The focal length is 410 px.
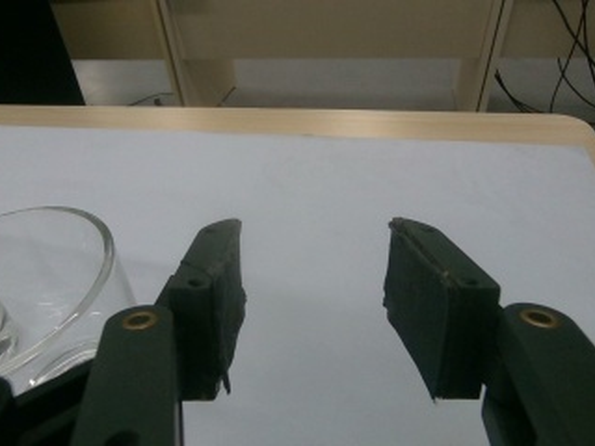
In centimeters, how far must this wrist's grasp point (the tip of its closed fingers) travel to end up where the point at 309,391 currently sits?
8.9

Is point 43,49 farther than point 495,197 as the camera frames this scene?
Yes

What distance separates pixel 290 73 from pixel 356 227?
2287mm

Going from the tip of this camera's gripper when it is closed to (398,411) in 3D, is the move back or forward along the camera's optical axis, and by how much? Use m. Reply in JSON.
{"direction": "forward", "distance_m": 0.052}

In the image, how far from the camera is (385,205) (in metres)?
0.27

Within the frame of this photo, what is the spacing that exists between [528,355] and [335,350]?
5.26 inches

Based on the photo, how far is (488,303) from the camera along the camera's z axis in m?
0.07

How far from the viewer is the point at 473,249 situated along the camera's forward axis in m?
0.23

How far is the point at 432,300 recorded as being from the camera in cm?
8.0

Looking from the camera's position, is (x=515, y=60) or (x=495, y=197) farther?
(x=515, y=60)

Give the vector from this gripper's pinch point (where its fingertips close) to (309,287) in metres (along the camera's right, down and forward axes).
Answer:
(0.003, 0.028, 0.106)

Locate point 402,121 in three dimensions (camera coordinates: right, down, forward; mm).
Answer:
(102, -99, 400)

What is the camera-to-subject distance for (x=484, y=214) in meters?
0.26

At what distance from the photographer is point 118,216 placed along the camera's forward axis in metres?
0.28

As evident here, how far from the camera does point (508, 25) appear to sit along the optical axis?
1.34 m

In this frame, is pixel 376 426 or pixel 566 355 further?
pixel 376 426

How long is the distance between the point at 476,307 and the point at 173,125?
40.7 cm

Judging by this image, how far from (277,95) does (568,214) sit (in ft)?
6.60

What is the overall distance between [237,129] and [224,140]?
59mm

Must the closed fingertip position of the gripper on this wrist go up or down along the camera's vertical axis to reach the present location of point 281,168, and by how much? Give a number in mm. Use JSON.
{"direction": "up", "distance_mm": 49}

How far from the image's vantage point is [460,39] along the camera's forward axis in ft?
4.64

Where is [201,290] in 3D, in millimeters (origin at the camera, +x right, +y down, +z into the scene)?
(-17, 12, 72)

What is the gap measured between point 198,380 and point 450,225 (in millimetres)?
208

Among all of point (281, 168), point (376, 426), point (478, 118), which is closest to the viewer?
point (376, 426)

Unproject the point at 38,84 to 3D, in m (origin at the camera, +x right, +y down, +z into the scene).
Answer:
(-0.832, -0.445, 1.252)

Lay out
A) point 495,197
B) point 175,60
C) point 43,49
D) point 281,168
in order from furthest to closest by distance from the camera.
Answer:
point 175,60 > point 43,49 > point 281,168 > point 495,197

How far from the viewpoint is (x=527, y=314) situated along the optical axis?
72 millimetres
